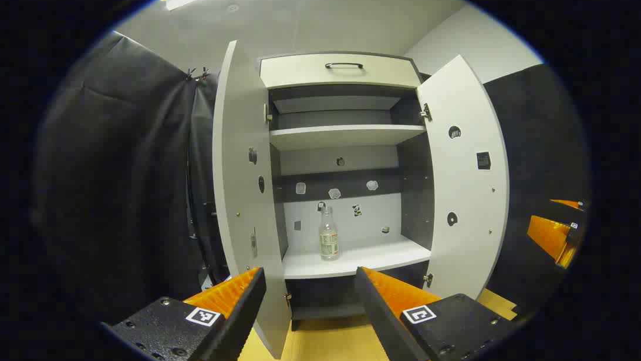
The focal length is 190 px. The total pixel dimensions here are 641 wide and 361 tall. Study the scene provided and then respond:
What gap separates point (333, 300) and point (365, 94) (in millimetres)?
816

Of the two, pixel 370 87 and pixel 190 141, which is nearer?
pixel 370 87

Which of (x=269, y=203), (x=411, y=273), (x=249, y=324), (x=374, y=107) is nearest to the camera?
(x=249, y=324)

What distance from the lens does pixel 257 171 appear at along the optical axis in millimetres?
348

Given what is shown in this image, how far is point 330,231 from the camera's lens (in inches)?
21.65

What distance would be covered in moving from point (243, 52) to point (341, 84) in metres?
0.306

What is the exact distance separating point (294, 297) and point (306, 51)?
0.975 meters

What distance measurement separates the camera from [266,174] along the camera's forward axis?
0.412 metres

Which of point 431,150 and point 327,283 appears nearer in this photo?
point 431,150

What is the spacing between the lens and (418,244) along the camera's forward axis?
57.6 centimetres

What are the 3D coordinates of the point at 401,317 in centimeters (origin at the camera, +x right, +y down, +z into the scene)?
(4.2, 7.6, 6.2)

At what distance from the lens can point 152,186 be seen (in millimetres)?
500

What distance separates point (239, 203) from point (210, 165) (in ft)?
2.082

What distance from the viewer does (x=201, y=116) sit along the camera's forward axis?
2.407ft

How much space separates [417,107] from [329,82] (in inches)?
11.54

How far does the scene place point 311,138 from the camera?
0.565 metres

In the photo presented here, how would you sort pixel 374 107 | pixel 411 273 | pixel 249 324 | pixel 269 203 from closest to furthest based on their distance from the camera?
pixel 249 324 < pixel 269 203 < pixel 411 273 < pixel 374 107

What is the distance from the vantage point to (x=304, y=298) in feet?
1.849

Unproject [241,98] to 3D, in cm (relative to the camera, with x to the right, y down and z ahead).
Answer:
(-13.0, -15.8, 26.9)

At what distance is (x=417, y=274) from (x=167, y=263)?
974mm

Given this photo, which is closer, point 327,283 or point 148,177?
point 148,177

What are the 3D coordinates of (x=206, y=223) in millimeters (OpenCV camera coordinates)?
(-511, 219, 715)

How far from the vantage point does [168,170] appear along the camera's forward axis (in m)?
0.584
